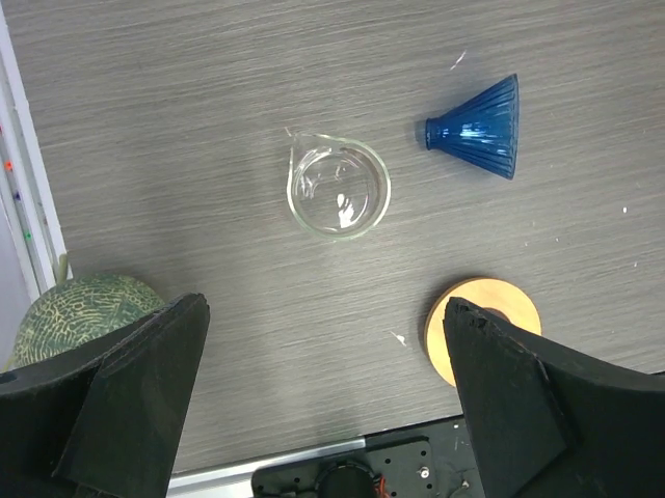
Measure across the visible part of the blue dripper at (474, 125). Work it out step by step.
True span: about 8.2 cm
Endpoints: (426, 123), (518, 127)
Span in the image = sqrt((518 - 426)^2 + (127 - 123)^2) = 92 px
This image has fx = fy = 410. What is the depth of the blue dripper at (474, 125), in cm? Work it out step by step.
Distance = focal length * true span / span in the image = 410 * 8.2 / 92 = 36.5 cm
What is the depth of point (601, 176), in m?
0.430
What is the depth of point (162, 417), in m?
0.108
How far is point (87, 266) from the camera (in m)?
0.413
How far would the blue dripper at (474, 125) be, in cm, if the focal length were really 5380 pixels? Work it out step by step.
Distance = focal length * true span / span in the image = 5380 * 8.2 / 92 = 479.5 cm
